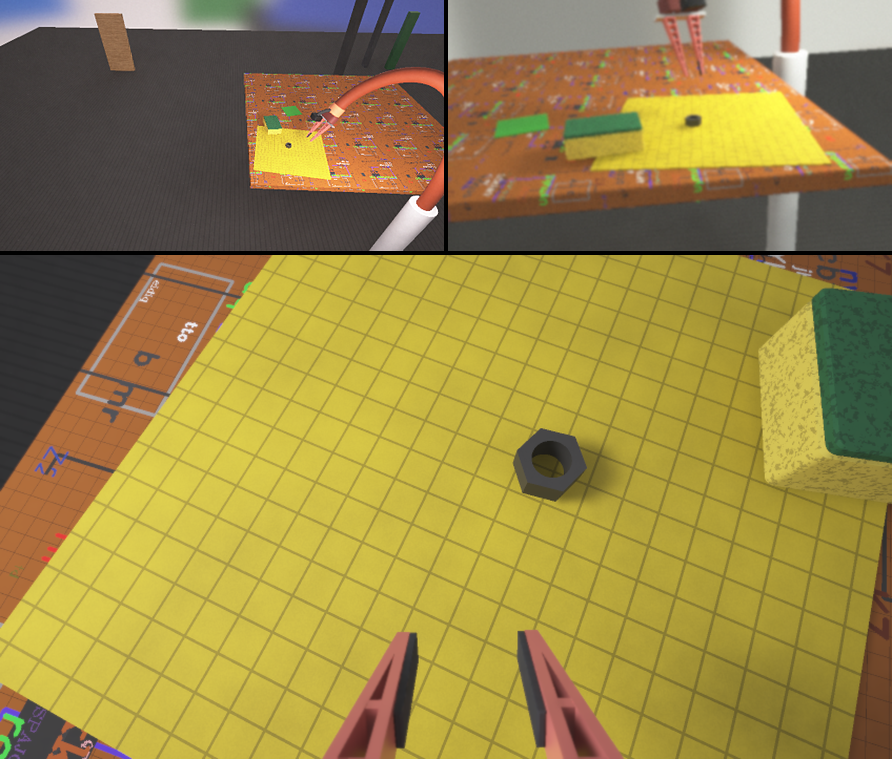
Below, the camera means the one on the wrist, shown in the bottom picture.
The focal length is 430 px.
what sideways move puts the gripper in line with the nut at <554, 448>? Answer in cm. 3.9 cm to the right.
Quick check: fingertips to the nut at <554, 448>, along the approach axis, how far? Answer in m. 0.091 m.
